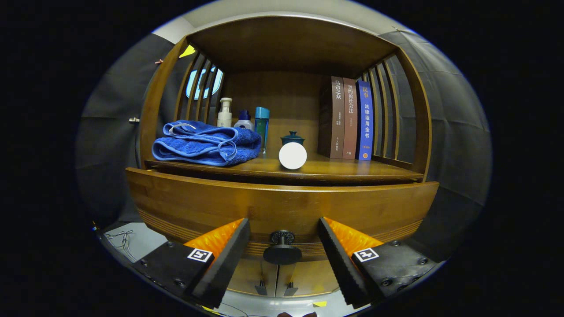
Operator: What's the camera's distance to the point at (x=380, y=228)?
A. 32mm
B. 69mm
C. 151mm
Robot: C
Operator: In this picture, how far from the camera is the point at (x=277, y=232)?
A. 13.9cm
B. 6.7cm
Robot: A
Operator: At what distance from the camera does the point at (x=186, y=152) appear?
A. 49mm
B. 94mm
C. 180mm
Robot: C
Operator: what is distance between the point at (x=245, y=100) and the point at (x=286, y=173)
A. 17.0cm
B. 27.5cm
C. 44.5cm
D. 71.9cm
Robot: C
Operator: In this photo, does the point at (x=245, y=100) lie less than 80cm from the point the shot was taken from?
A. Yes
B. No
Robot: A
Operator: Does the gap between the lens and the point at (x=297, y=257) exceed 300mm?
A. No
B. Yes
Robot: A
